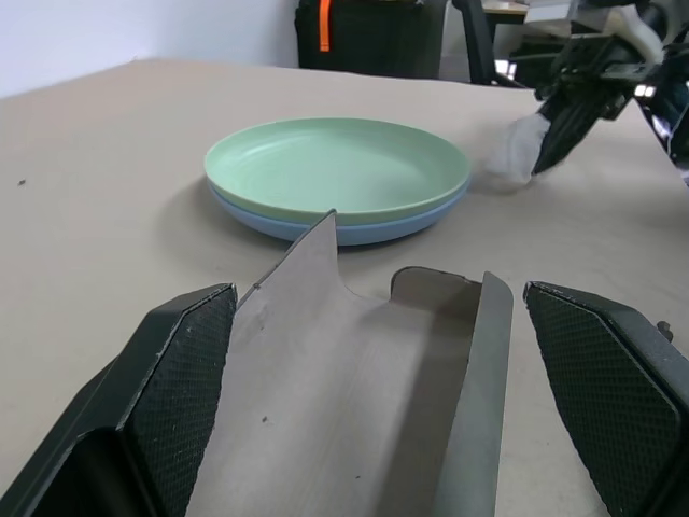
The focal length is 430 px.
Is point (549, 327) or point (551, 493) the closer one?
point (549, 327)

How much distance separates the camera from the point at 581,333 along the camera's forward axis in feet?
0.255

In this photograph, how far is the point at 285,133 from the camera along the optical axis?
0.388 meters

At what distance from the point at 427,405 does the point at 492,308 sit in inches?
1.91

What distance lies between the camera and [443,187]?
1.016 ft

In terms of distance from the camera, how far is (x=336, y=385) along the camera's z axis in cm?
18.3

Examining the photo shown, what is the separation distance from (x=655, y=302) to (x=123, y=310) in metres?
0.285

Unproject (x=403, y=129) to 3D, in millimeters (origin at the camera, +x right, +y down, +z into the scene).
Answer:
(51, -116, 377)

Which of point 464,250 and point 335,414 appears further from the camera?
point 464,250

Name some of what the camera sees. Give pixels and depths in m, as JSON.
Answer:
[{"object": "light blue plate", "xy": [379, 232], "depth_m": 0.255}]

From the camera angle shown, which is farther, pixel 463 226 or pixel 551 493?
pixel 463 226

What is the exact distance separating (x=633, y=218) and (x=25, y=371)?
0.377 meters

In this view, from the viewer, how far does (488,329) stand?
0.546 ft

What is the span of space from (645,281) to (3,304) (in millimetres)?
360

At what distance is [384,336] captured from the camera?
0.677 ft

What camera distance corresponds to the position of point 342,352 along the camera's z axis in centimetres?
19.8

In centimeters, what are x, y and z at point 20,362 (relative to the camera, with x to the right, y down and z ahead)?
(-15.2, 4.8, 19.6)

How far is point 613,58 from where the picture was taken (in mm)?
276
